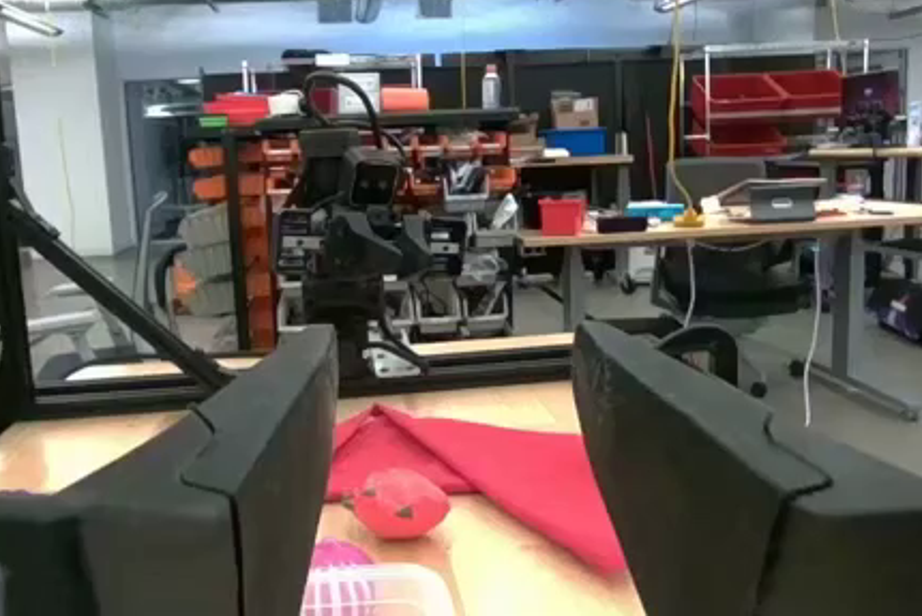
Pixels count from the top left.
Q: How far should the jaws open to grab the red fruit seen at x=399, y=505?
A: 5.5 centimetres
